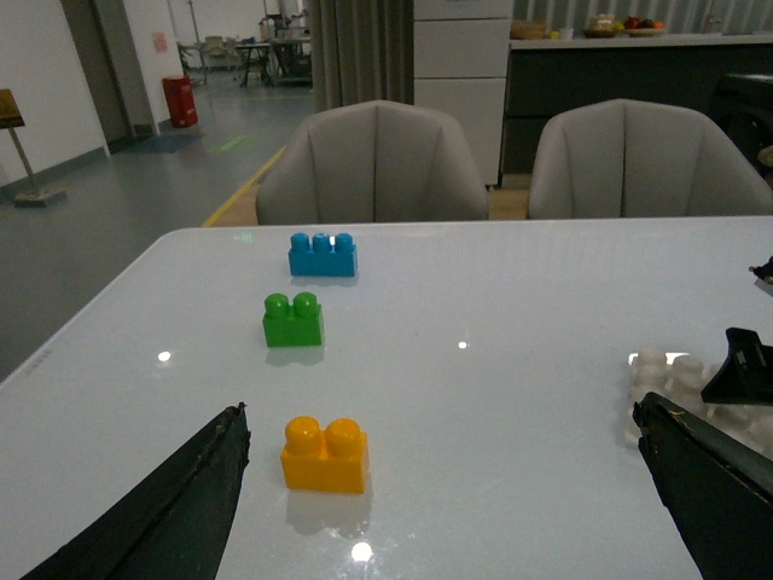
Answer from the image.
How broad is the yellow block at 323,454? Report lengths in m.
~0.067 m
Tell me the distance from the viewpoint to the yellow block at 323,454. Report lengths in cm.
~36.8 cm
